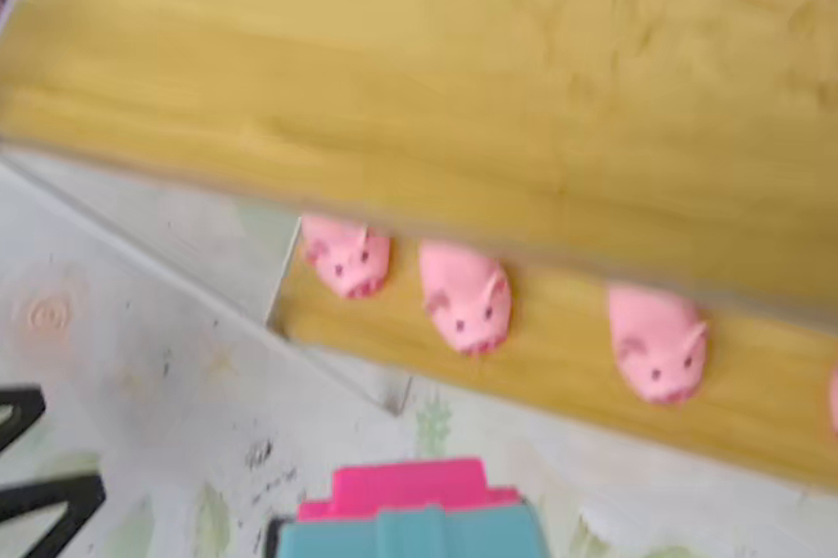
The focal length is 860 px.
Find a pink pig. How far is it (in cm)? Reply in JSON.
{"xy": [655, 323], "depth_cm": 29.3}
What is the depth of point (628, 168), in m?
0.160
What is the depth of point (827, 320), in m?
0.144
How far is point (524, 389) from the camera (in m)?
0.324
